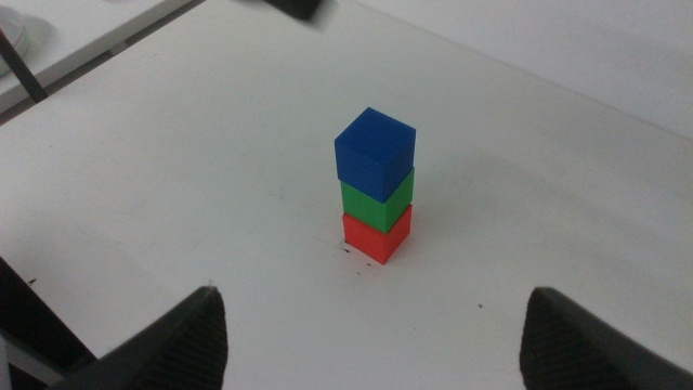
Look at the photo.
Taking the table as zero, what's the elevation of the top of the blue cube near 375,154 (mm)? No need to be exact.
about 151 mm
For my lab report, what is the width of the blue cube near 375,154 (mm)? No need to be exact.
about 70 mm
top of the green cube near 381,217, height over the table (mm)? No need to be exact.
about 97 mm
